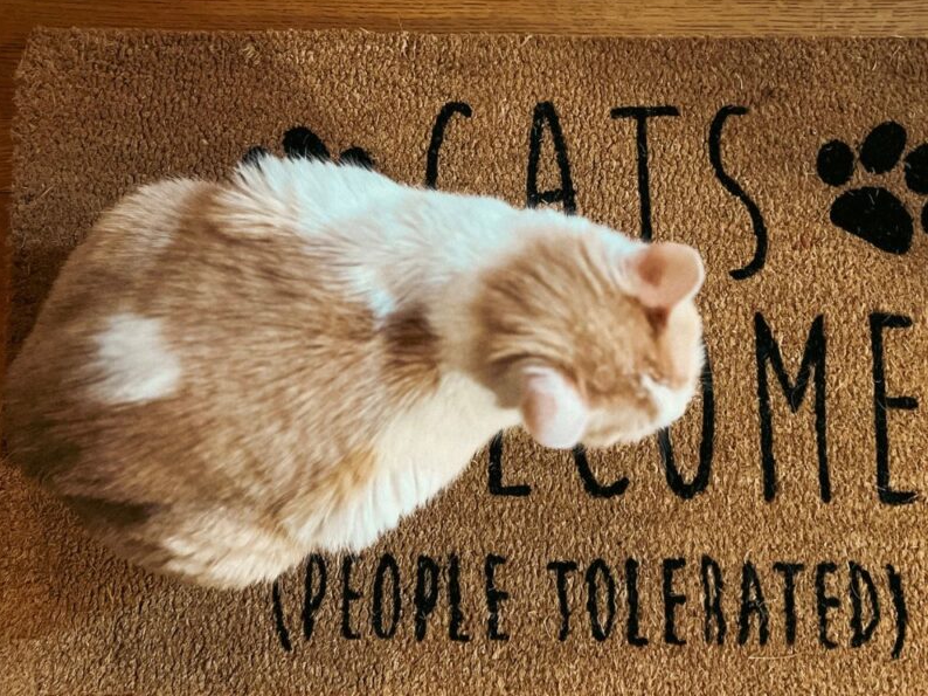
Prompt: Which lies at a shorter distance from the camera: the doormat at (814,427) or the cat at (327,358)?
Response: the cat

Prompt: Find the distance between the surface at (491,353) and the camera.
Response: roughly 55.4 cm

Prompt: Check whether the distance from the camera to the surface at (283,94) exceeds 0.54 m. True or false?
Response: true

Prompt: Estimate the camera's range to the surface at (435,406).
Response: roughly 58.0 cm

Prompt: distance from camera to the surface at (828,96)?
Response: roughly 78.0 cm

